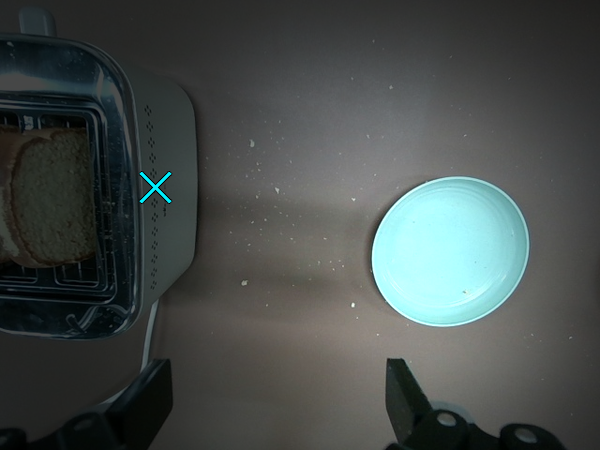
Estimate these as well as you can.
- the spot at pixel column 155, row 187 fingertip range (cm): 22
